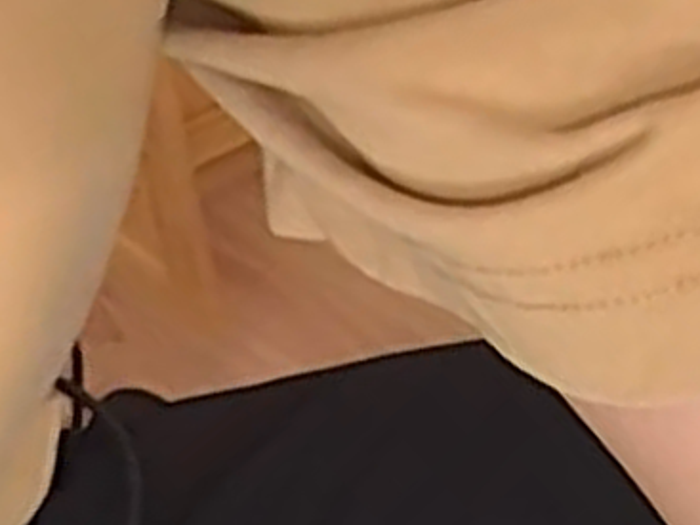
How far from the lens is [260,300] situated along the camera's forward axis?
0.506 meters

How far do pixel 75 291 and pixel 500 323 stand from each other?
2.87 inches

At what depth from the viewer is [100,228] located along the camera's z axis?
21.4cm

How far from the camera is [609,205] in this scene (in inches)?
6.30

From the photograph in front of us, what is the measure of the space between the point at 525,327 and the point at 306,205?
7.0 centimetres

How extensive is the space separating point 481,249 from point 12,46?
0.209 ft

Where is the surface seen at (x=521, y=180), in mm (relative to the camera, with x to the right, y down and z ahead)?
(21, -10, 166)

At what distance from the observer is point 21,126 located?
0.621ft

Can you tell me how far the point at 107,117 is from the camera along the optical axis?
19.2cm

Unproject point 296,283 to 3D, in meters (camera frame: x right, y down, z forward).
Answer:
(-0.018, 0.008, 0.501)

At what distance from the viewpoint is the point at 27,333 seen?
22.3 cm

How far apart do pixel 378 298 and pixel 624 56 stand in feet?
1.135

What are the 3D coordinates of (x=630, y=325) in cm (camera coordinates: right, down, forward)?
(3.5, 0.8, 16.6)

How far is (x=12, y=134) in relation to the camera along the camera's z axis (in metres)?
0.190

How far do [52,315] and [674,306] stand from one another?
0.348 ft

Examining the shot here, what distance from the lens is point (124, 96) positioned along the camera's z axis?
19.0cm

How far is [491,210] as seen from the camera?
6.68 inches

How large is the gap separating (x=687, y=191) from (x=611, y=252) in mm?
12
